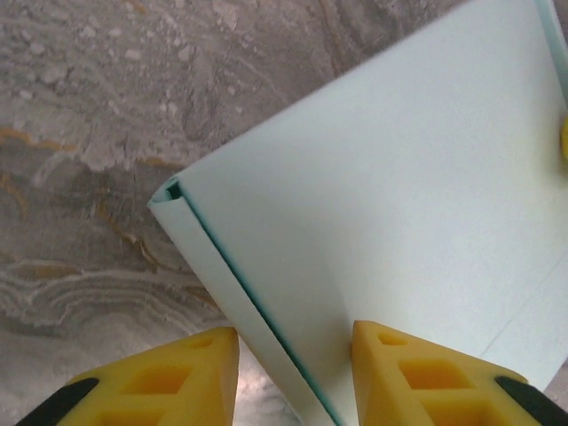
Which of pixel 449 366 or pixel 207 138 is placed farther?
pixel 207 138

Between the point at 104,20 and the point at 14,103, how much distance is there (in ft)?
0.114

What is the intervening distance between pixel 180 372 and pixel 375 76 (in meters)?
0.086

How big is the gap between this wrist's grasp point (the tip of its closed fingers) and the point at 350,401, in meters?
0.022

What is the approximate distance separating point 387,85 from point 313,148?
0.097 feet

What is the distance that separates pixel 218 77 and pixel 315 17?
0.047m

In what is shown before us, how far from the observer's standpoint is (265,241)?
80 mm

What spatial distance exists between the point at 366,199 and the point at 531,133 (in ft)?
0.246

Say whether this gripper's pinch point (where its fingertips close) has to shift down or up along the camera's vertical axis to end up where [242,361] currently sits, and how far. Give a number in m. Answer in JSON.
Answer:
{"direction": "down", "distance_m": 0.018}

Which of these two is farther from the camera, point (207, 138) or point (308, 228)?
point (207, 138)

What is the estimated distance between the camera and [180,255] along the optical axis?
0.114 metres

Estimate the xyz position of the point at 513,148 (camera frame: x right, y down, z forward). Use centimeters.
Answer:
(7.6, -2.2, 11.7)

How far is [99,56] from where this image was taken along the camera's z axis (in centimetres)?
10.2

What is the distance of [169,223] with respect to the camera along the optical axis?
0.072 metres

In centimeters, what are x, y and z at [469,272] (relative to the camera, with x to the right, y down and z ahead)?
(5.7, 1.8, 10.8)

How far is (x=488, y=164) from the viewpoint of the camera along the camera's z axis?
11.2 cm

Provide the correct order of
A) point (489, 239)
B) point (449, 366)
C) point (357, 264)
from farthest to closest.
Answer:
point (489, 239) > point (357, 264) > point (449, 366)

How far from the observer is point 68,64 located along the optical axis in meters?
0.099

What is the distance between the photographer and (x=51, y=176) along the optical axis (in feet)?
0.323

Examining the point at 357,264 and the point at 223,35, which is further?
the point at 223,35

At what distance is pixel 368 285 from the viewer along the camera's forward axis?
0.305 feet

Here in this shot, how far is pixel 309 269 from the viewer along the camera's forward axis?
0.085m

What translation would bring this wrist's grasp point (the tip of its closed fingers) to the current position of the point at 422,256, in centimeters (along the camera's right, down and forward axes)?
(3.8, -2.2, 0.8)

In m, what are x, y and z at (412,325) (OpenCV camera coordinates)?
(0.036, 0.033, 0.101)

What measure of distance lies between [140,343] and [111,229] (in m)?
0.037

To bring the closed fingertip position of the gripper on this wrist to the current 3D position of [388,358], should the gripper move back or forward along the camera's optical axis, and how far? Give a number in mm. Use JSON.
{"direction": "back", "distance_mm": 23}

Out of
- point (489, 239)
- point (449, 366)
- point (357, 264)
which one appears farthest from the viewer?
point (489, 239)
